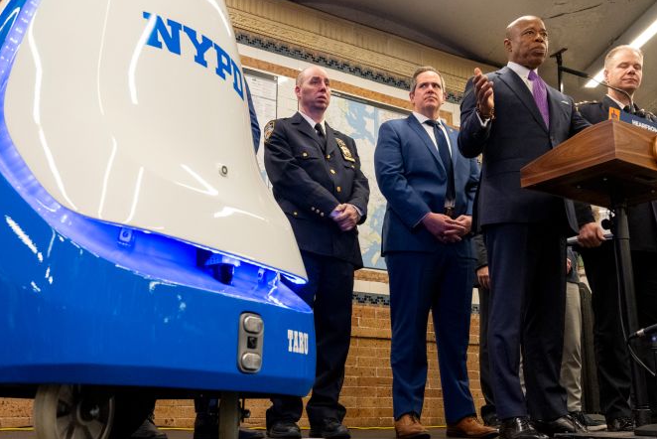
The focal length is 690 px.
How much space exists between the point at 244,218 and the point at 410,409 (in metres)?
1.73

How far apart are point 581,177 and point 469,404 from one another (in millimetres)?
1255

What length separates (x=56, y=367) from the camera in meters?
1.13

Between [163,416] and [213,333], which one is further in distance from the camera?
[163,416]

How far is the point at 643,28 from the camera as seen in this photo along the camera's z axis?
604cm

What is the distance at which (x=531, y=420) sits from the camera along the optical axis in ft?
8.19

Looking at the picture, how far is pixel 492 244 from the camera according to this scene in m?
2.57

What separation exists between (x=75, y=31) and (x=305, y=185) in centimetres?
168

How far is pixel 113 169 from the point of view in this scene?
1.26 meters

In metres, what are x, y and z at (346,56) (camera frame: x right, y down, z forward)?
(0.15, -1.37, 5.76)

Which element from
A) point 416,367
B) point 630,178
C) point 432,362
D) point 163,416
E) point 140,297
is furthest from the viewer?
point 432,362

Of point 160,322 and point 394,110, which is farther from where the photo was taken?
point 394,110

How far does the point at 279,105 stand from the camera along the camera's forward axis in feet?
17.3

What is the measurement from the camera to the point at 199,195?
1.34m

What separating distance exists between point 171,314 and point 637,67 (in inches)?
104

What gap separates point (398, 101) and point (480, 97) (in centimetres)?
363

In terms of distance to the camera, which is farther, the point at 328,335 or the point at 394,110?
the point at 394,110

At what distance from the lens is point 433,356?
5.41m

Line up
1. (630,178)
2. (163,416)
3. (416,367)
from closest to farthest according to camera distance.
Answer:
(630,178) < (416,367) < (163,416)

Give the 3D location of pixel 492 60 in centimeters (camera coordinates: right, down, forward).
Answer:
(160, -155, 668)

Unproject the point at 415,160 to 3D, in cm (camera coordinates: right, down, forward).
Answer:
(40, -27, 320)

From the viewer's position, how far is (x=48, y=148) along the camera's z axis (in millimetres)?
1277

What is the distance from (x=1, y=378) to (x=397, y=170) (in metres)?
2.24
